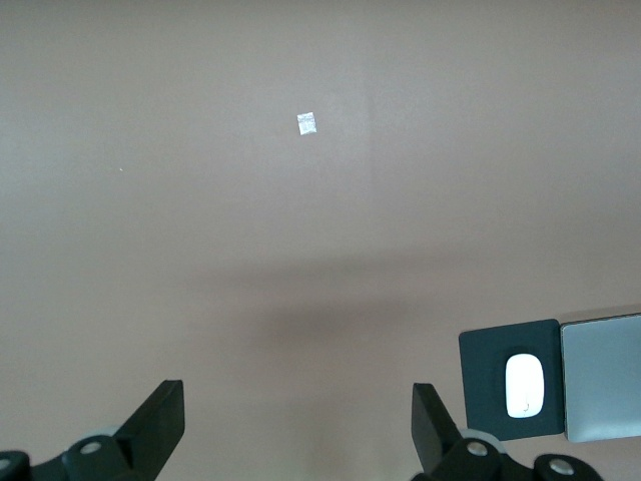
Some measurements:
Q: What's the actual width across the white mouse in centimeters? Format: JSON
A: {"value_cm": 5.9}
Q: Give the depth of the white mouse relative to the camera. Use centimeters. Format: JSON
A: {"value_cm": 62.2}
